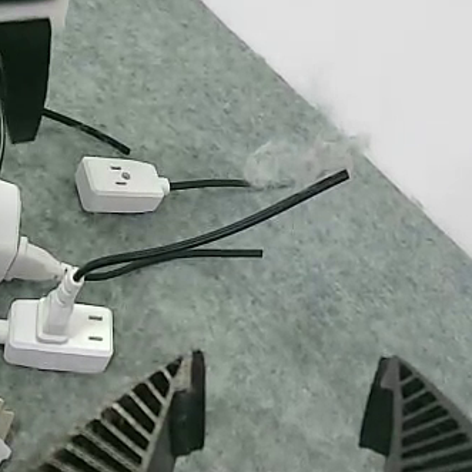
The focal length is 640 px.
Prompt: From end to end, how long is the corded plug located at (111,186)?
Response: around 58 mm

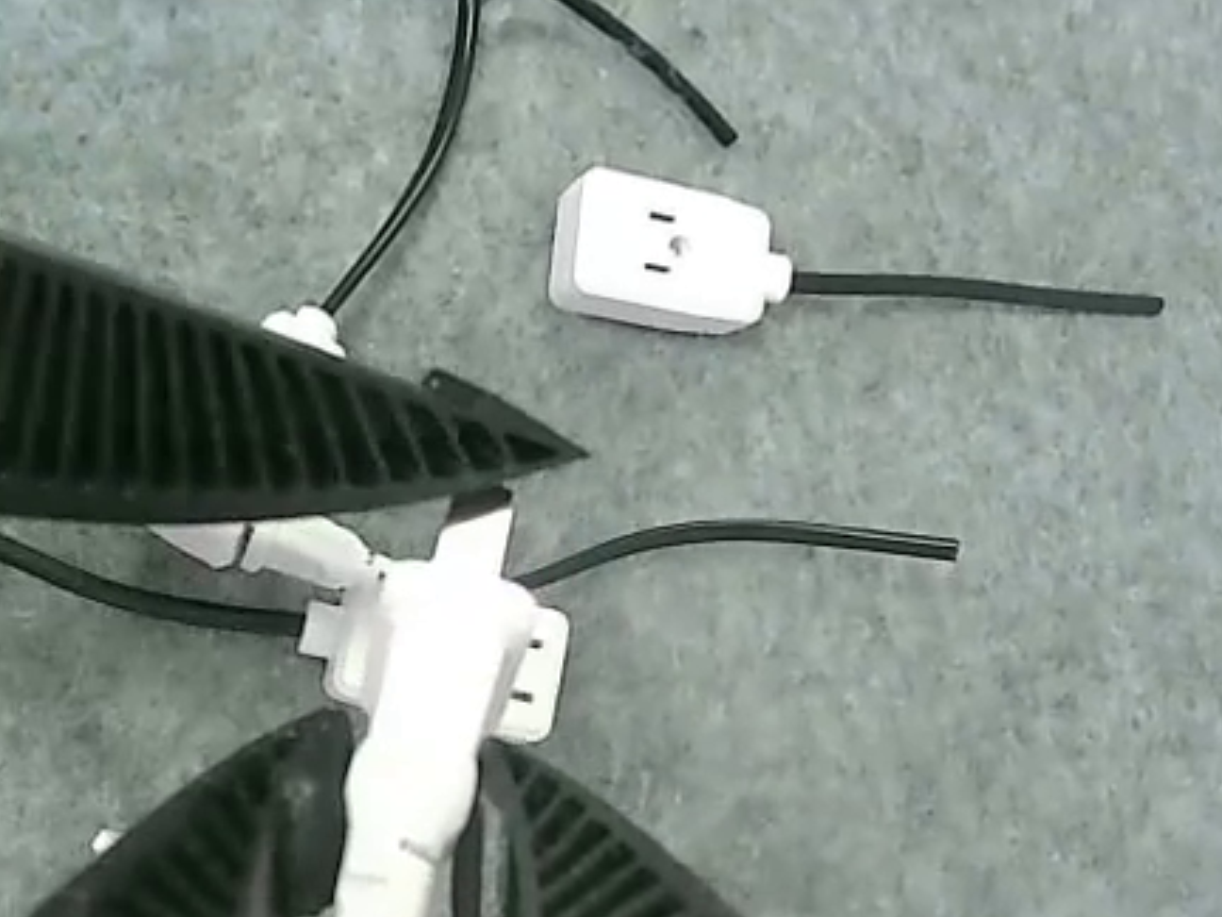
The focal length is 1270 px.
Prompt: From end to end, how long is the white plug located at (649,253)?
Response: around 59 mm

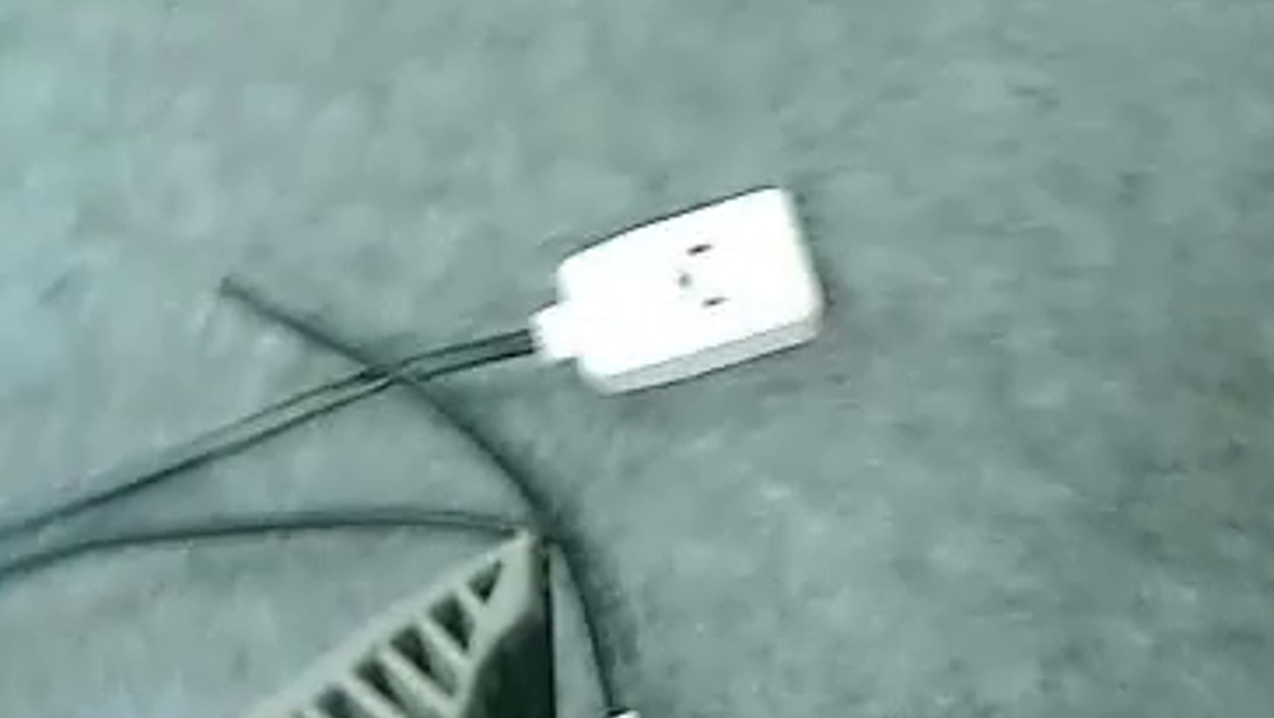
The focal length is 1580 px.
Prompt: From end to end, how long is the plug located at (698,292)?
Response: around 60 mm

